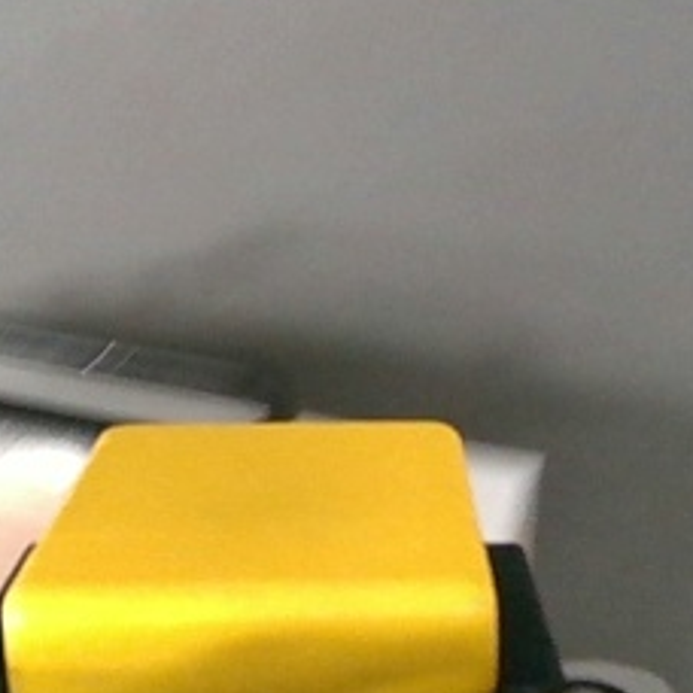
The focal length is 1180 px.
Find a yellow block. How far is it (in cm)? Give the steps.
Location: (247, 624)
Endpoints: (10, 676), (493, 676)
Size in the image = 493 - 10 = 483 px
Physical size ~ 4.7 cm
Depth = focal length * physical size / size in the image = 1180 * 4.7 / 483 = 11.5 cm
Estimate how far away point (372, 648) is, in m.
0.113
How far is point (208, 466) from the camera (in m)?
0.146
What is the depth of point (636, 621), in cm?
53.1
